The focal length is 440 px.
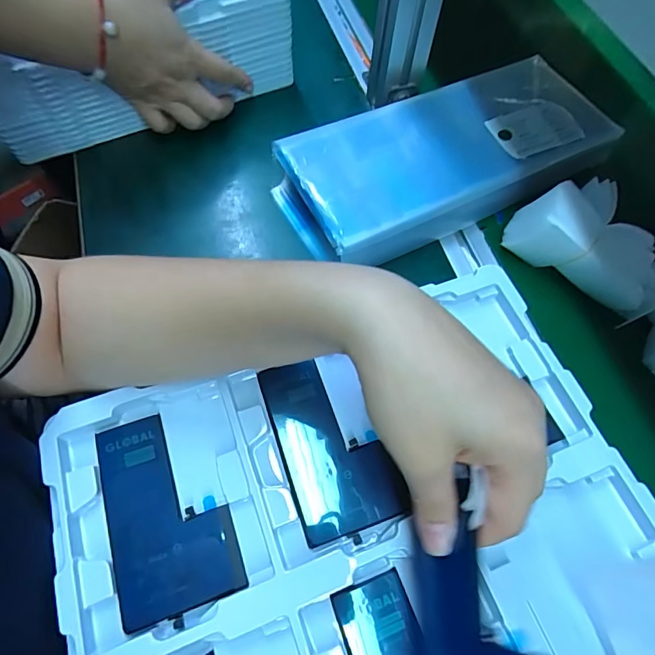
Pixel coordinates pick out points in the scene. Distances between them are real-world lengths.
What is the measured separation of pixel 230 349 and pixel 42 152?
32.8 cm

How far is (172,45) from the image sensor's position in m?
0.356

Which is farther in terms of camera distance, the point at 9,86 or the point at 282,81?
the point at 282,81

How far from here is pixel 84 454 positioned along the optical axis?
265 millimetres

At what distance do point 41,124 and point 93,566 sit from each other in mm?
367

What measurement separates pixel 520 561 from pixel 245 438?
0.172 meters

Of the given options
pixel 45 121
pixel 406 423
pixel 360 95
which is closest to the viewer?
pixel 406 423

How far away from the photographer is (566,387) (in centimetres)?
28.5

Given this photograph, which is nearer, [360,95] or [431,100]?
[431,100]

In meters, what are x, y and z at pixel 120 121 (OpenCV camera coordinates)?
(-0.193, -0.191, 0.412)

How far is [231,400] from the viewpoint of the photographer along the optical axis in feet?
0.911

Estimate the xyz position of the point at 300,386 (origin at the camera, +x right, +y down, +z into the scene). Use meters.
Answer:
(-0.018, 0.038, 0.286)

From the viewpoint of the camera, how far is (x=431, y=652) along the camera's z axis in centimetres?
22.0

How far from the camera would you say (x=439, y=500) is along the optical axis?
0.202 meters

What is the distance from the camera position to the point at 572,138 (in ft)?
1.299

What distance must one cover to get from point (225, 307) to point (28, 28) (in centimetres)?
25.6

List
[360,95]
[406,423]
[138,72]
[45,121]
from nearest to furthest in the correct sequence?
[406,423]
[138,72]
[45,121]
[360,95]

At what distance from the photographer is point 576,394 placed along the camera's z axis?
0.281 meters

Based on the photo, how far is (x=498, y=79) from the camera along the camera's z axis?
429mm

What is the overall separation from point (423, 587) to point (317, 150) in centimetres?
32.9

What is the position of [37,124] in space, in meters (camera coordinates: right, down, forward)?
(-0.256, -0.179, 0.390)

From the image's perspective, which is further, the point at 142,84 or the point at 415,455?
the point at 142,84

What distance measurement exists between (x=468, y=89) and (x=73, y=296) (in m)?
0.386
